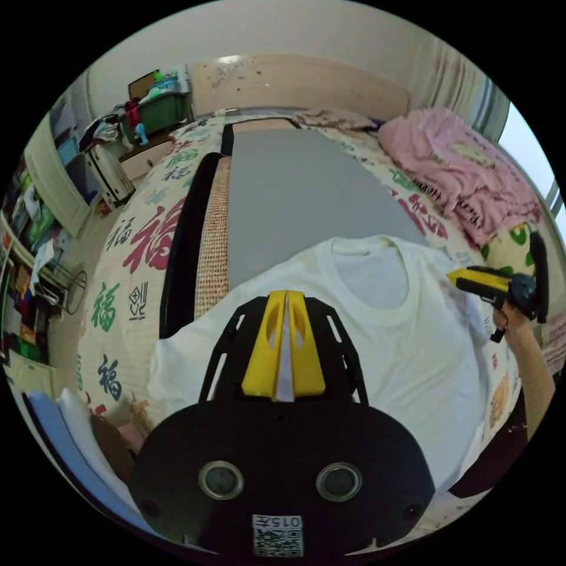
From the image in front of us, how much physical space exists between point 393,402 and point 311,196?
1.605ft

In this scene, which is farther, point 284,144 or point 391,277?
point 284,144

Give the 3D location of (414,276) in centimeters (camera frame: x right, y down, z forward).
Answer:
(28.5, -2.8, 30.0)

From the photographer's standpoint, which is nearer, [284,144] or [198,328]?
[198,328]

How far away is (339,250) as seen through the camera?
1.015ft

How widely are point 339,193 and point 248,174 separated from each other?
0.285 m

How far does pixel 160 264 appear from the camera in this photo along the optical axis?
0.284 meters

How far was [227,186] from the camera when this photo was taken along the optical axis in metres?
0.411

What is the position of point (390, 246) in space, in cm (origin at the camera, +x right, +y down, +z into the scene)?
(24.1, -9.8, 32.9)

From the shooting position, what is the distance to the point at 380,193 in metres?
0.446

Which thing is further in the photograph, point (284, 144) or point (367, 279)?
point (284, 144)

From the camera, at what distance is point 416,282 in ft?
0.967

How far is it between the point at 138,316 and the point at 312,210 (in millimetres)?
451

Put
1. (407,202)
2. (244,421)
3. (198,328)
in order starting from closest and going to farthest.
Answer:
(244,421) → (198,328) → (407,202)

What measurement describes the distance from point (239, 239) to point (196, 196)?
22.1 cm

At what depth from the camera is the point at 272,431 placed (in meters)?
0.042

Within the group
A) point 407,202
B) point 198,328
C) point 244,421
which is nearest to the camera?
point 244,421

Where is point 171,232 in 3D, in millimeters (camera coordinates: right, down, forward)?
(-263, -130, 317)

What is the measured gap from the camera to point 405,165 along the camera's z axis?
0.578 meters

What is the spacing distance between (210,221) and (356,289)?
34.6 cm

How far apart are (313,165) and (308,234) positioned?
1.192 ft

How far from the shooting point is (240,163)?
18.80 inches

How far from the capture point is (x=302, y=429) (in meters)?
0.042
